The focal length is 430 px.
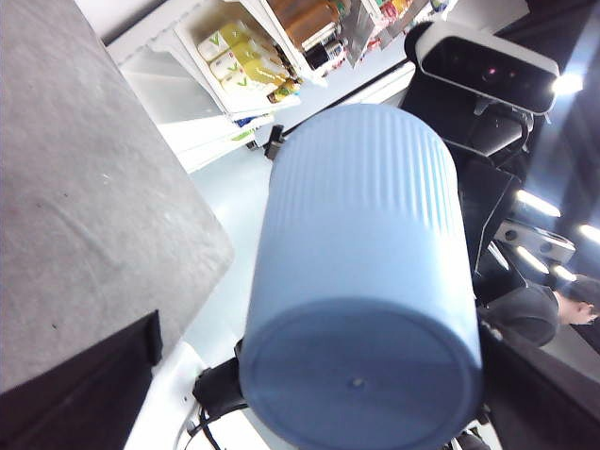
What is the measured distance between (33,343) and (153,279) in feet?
0.746

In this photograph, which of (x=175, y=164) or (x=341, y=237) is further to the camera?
(x=175, y=164)

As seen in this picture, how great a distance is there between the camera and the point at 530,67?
0.198 m

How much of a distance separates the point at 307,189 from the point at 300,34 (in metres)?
1.626

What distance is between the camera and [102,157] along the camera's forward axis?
2.228ft

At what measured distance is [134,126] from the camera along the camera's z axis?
827 millimetres

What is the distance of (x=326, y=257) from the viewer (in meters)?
0.098

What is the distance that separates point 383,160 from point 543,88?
0.128m

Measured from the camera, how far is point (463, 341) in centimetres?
9.3

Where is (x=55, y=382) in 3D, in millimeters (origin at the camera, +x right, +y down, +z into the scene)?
(-49, 32, 88)

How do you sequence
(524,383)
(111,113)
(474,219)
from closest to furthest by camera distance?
(524,383) → (474,219) → (111,113)

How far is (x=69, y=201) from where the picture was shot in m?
0.559

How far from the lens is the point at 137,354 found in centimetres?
10.6

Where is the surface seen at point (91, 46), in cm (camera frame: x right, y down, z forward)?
(-39.9, -34.1, 83.6)

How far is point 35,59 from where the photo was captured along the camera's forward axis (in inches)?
25.47

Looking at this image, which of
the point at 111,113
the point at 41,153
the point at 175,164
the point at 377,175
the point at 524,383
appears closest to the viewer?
the point at 524,383

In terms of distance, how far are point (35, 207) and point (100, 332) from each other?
162mm

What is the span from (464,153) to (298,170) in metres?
0.123

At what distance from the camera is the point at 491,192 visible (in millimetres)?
211

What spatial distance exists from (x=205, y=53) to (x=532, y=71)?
163.3 centimetres

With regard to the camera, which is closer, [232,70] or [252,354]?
[252,354]

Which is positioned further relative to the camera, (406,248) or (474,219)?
(474,219)

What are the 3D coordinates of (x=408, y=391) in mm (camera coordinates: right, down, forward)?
(25, 39, 100)
